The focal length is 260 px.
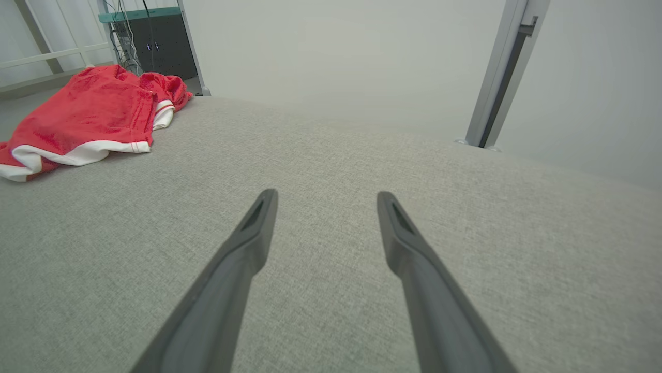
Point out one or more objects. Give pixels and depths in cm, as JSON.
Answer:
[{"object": "garment", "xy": [88, 117], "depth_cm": 30.7}]

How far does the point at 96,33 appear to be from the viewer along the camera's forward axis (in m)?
2.630

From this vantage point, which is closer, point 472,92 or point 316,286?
point 316,286

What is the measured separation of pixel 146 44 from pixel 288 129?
2216 millimetres

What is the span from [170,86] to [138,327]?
1.407 feet

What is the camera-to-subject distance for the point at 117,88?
0.354 metres

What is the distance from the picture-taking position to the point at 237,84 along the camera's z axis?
36.38 inches

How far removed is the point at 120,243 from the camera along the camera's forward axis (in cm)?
19.7

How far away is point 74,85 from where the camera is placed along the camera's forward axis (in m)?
0.348

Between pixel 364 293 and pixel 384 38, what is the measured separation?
599 millimetres

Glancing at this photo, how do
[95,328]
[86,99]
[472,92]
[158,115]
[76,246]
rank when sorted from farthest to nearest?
[472,92] > [158,115] > [86,99] > [76,246] > [95,328]

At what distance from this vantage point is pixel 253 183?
25.2cm

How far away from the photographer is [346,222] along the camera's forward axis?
206 millimetres

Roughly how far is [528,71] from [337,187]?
0.497m

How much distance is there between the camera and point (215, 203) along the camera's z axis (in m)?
0.228

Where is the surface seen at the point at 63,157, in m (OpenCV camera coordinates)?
(-0.319, -0.031, 0.288)

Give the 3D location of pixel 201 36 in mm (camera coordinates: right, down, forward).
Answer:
(-463, -530, 896)

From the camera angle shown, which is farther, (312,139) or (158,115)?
(158,115)
